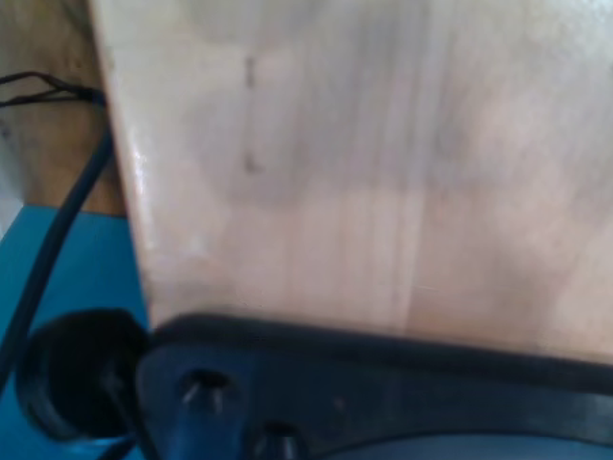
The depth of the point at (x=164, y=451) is 0.152 meters.
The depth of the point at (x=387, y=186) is 0.111 meters.
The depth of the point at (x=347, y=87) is 0.101 meters.
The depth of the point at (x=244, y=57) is 0.101 meters.
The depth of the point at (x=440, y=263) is 0.119 meters.
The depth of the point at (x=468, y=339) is 0.129 meters.
